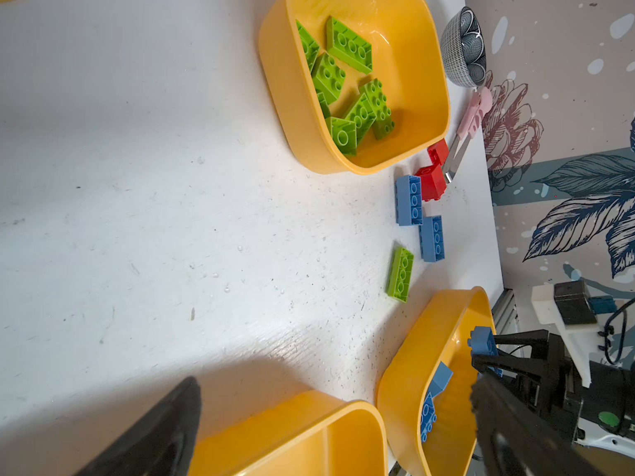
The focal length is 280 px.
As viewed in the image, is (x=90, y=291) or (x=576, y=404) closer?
(x=90, y=291)

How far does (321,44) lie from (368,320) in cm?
29.5

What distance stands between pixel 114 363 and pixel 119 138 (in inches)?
5.16

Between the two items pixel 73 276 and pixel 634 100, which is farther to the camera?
pixel 634 100

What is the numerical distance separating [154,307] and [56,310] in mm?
47

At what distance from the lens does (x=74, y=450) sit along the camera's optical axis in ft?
0.564

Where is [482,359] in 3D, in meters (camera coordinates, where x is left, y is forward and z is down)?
(-0.200, 0.328, 0.137)

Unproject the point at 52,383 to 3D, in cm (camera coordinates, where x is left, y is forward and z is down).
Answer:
(14.4, 16.7, 7.4)

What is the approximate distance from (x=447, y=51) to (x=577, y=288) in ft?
1.188

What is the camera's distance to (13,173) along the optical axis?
0.158 meters

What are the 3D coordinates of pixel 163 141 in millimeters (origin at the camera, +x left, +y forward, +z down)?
(106, 202, -64)

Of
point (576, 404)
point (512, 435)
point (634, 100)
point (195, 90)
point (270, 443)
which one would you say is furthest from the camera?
point (634, 100)

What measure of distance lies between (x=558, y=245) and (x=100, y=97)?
82.2 centimetres

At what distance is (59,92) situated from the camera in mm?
169

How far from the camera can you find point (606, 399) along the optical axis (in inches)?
10.19

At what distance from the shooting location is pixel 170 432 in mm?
82

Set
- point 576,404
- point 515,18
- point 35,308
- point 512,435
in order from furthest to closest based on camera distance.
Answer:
point 515,18, point 576,404, point 35,308, point 512,435

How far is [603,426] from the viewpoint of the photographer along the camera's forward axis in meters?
0.262

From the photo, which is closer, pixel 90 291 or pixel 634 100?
pixel 90 291

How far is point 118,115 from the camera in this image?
186 mm

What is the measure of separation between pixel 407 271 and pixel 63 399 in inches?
13.28

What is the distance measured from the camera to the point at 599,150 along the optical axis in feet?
1.683

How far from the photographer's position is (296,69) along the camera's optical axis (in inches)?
8.19
